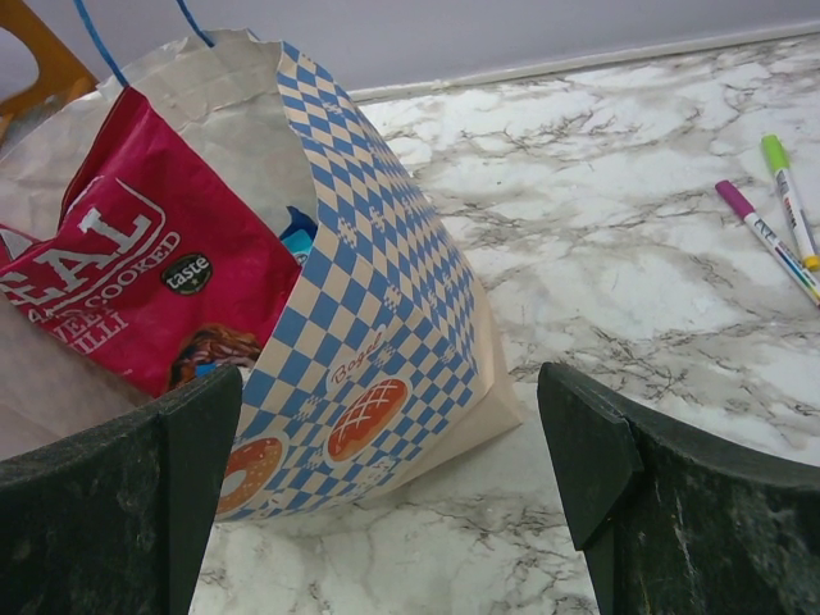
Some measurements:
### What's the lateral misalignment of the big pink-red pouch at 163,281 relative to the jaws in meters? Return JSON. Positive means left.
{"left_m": 0.145}

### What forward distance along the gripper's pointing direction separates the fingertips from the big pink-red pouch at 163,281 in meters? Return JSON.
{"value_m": 0.132}

